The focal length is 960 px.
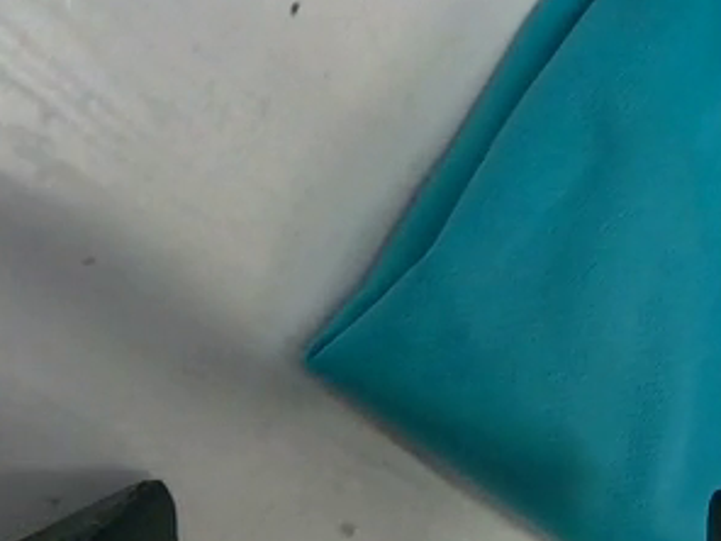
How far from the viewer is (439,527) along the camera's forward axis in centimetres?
18.6

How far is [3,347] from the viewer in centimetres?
14.2

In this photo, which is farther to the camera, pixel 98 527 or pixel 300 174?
pixel 300 174

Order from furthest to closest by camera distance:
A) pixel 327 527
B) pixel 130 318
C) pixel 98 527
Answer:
1. pixel 327 527
2. pixel 130 318
3. pixel 98 527

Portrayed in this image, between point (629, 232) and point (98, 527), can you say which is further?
point (629, 232)

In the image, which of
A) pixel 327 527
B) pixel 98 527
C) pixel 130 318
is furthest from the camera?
pixel 327 527

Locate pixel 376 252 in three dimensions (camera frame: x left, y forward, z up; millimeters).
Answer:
(-3, 171, 3)

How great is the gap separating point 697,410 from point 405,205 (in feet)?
0.261

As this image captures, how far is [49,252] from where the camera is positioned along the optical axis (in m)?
0.144

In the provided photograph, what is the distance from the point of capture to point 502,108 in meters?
0.176

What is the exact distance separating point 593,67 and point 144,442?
0.335ft

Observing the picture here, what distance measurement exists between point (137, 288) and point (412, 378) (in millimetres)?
49

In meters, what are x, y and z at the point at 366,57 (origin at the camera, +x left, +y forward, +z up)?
(-0.002, 0.165, 0.035)

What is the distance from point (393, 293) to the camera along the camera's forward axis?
165 mm

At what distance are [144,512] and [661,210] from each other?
112mm

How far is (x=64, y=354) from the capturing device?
146 millimetres

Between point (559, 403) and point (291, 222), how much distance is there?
62mm

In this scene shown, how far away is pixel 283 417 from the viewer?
0.166 m

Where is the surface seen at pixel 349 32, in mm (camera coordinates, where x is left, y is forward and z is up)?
(1, 163, 38)

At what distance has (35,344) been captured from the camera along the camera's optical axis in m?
0.144

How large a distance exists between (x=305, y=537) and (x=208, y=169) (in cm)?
6.7

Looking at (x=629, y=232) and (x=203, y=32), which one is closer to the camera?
(x=203, y=32)

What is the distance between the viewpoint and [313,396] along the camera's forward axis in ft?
0.552
